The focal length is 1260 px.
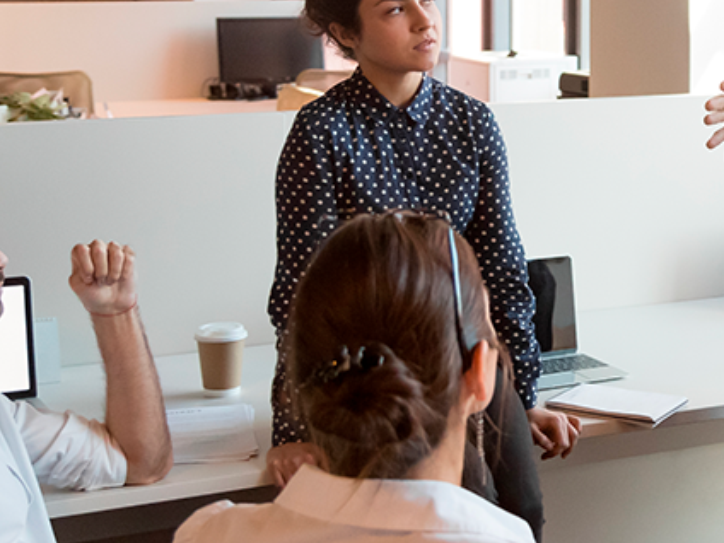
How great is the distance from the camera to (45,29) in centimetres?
574

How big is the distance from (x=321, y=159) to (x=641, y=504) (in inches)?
48.1

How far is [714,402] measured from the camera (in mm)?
2121

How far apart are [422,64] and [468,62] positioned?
3993mm

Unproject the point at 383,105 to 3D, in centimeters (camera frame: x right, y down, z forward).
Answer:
(3, -25, 188)

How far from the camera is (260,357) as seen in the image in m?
2.49

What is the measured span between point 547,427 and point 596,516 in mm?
685

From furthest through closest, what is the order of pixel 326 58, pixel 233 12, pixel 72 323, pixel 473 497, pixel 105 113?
pixel 326 58 > pixel 233 12 > pixel 105 113 > pixel 72 323 > pixel 473 497

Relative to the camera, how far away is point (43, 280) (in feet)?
7.77

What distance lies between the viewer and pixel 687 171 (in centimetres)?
280

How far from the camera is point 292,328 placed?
1.13 meters

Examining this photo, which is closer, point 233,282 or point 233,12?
point 233,282

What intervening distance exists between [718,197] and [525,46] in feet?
14.5

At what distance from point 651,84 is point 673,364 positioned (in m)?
1.70

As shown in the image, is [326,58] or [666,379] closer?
[666,379]

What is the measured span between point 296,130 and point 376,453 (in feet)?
2.87

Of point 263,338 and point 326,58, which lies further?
point 326,58

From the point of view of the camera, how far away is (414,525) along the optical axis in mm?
1022

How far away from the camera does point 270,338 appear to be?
2587 mm

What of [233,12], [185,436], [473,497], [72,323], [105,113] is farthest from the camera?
[233,12]

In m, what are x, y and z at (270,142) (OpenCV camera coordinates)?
(-0.18, -0.25, 2.48)

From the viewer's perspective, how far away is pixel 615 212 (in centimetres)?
276

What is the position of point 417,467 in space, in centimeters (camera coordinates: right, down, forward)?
(5, 17, 109)
